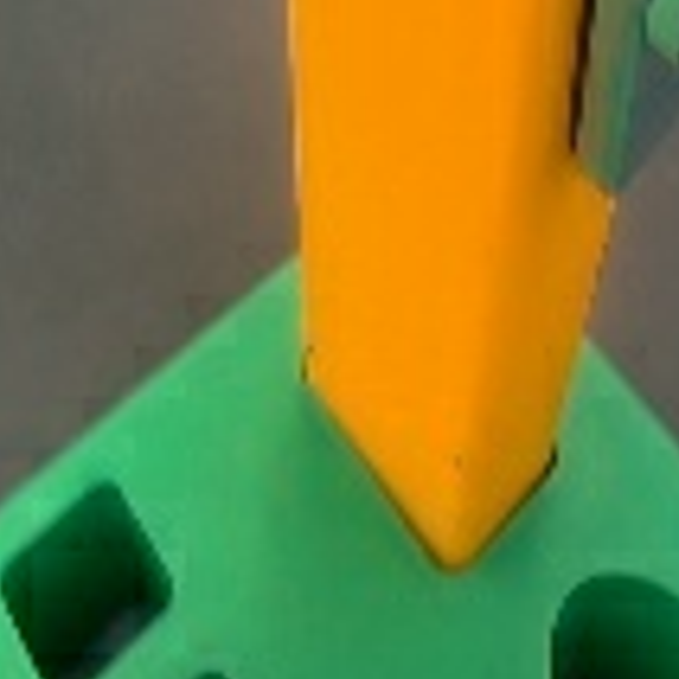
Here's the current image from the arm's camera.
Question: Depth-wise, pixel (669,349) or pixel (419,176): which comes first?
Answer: The closer one is pixel (419,176).

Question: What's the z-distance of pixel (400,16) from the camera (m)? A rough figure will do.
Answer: 0.13 m, roughly.

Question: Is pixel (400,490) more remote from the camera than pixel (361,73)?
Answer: Yes

